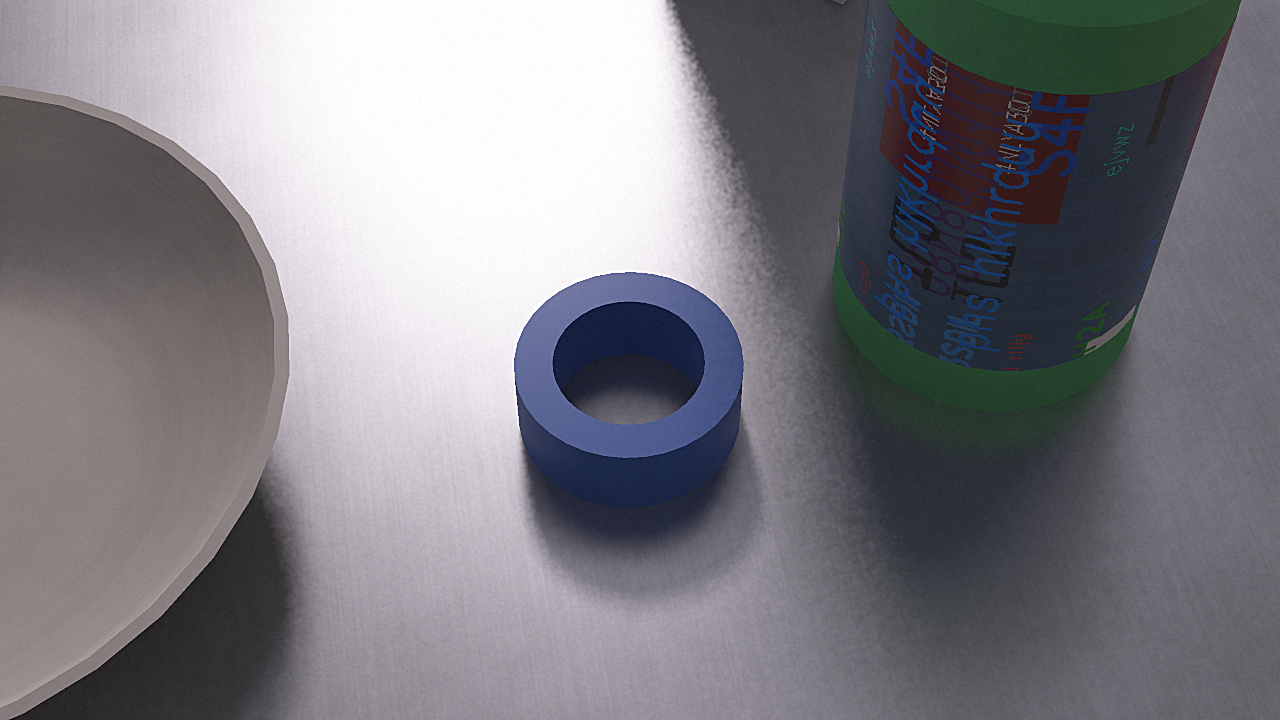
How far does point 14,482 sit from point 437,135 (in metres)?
0.131

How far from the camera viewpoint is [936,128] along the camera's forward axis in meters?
0.361

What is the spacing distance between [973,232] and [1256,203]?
11.4 centimetres

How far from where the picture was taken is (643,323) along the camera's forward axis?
1.381 feet

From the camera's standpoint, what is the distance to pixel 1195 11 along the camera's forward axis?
0.332m

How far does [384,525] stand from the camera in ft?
1.327

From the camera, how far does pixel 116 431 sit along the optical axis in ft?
1.357

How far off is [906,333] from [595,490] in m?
0.074

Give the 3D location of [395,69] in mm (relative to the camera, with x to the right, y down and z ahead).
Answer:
(-61, -72, 483)

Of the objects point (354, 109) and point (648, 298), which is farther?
point (354, 109)

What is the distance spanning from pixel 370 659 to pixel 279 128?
0.148 metres

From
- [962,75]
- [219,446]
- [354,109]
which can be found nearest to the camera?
[962,75]

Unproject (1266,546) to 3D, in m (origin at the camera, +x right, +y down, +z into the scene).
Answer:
(0.130, 0.039, 0.401)

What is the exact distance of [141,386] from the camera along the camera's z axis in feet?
1.372

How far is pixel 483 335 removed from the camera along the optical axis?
43.4 centimetres

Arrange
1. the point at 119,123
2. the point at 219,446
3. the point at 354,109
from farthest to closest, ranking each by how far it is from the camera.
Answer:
the point at 354,109 → the point at 119,123 → the point at 219,446

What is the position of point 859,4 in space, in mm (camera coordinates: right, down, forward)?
(56, -91, 496)

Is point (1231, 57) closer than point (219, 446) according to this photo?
No

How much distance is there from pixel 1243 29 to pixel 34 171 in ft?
0.974

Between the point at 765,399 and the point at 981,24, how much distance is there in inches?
4.52

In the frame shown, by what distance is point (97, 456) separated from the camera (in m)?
0.410

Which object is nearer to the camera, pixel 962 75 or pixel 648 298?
pixel 962 75

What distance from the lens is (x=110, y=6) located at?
49.6cm
